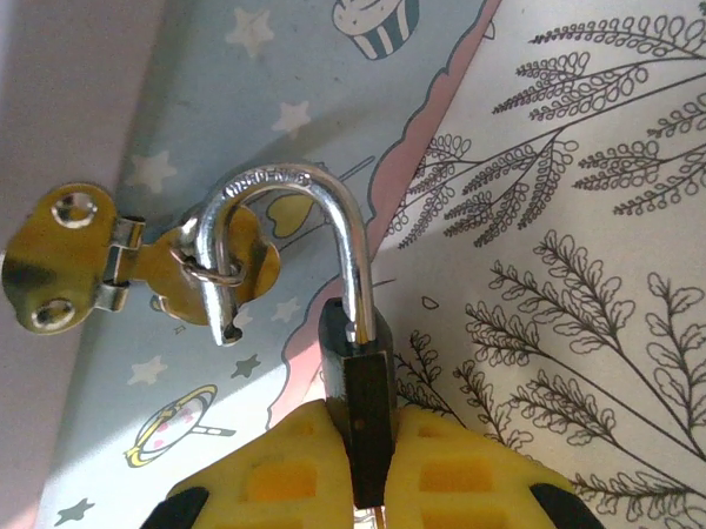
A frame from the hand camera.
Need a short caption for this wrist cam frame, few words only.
Gripper holding an open padlock
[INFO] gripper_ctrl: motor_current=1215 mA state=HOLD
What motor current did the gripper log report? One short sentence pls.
The log reports a motor current of 1215 mA.
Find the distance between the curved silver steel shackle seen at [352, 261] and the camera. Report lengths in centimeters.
7.8 centimeters
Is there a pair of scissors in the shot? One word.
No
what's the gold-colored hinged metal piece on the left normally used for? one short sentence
It's a hasp, used to fasten a lid or door shut, often with a lock.
